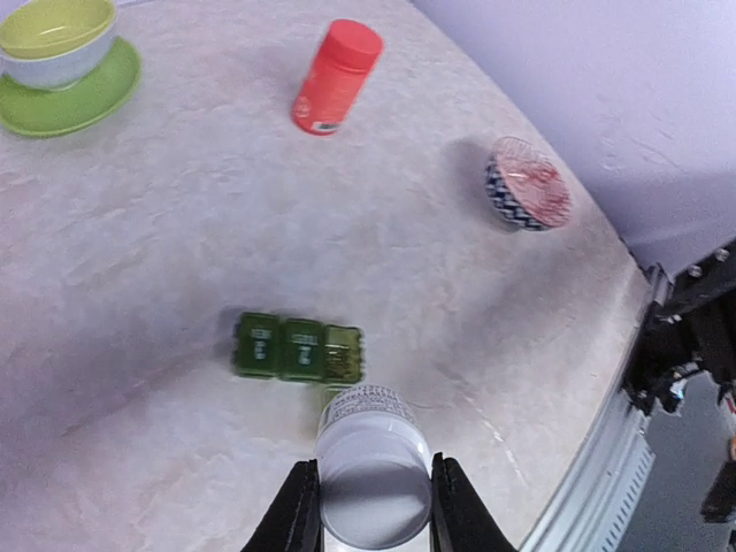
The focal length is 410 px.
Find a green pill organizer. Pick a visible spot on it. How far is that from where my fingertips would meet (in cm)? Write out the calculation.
Where the fingertips would meet: at (374, 477), depth ≈ 9.4 cm
Green pill organizer: at (292, 350), depth ≈ 25.7 cm
Forward = object depth - fingertip depth = 25.7 - 9.4 = 16.3 cm
Right of the fingertips ≈ -5.1 cm
Down from the fingertips ≈ -0.3 cm
Distance = √(forward² + right² + down²) = √(16.3² + (-5.1)² + (-0.3)²) = 17.1 cm
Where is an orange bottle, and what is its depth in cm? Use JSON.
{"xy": [351, 48], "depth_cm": 29.1}
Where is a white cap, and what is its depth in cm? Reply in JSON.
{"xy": [374, 477], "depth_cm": 8.6}
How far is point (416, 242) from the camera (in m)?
0.374
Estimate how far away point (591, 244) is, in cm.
51.5
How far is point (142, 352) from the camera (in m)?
0.236
